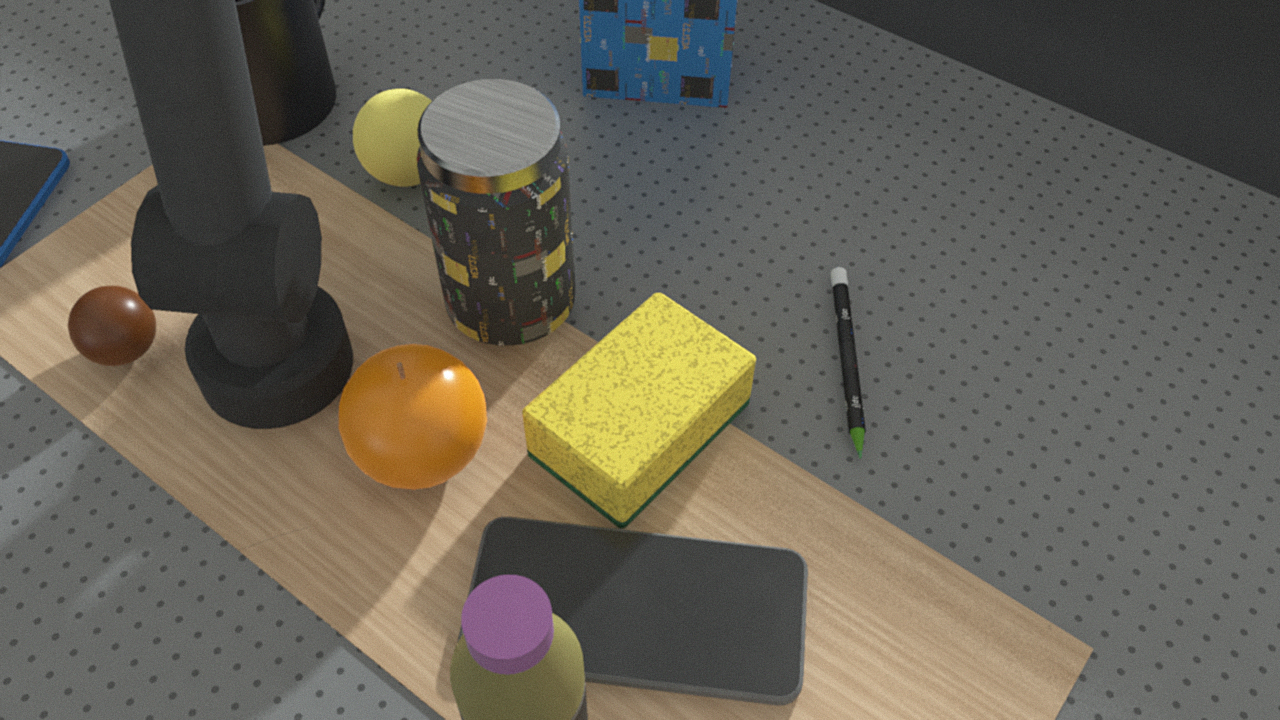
In this image, the depth of the sponge seen at (638, 408) is roughly 558 millimeters.
The range from the camera to the phone seen at (664, 605) is 532 millimeters.
Relative to the camera, pixel (394, 175) sits at a depth of 676 millimeters.
